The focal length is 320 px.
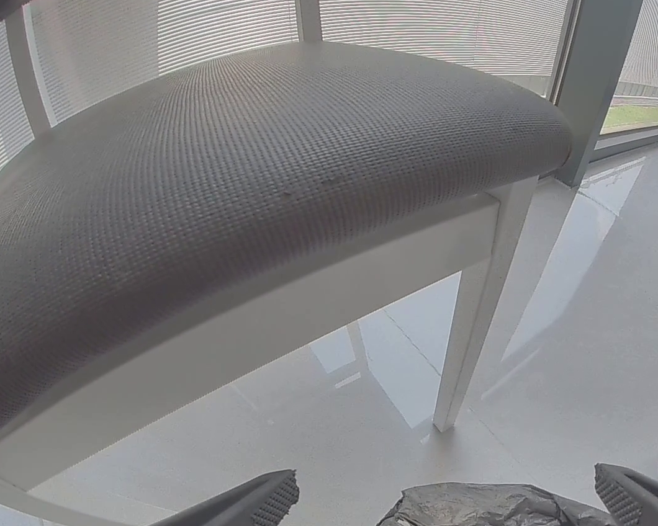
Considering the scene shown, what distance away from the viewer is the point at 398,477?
38.2cm

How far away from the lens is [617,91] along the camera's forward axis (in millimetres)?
889

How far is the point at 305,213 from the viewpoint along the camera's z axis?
92 millimetres

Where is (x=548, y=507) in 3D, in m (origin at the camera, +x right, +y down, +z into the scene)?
(0.143, 0.172, 0.146)

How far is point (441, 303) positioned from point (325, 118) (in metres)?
0.545

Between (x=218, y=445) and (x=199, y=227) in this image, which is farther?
(x=218, y=445)

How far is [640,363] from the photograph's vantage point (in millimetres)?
398

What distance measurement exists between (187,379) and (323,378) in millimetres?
414

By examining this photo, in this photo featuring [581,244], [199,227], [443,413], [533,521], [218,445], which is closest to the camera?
[199,227]

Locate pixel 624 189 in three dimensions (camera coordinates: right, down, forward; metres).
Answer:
(1.014, -0.319, 0.829)

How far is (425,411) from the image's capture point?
446 mm

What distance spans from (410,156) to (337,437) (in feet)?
1.490

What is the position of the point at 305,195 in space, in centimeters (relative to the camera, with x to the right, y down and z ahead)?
(-0.7, -1.9, 9.2)

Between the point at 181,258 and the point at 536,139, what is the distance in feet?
0.435

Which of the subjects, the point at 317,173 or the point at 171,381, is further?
the point at 171,381

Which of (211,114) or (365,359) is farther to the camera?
(365,359)

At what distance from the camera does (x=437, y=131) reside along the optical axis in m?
0.104

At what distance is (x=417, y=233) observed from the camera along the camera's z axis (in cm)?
15.0

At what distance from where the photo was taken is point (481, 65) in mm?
675

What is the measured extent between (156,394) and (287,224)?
10.3 centimetres

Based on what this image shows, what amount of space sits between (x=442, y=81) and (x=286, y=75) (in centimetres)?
8.6

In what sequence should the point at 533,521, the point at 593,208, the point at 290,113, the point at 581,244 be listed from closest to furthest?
the point at 290,113, the point at 533,521, the point at 581,244, the point at 593,208

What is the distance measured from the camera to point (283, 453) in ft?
1.454
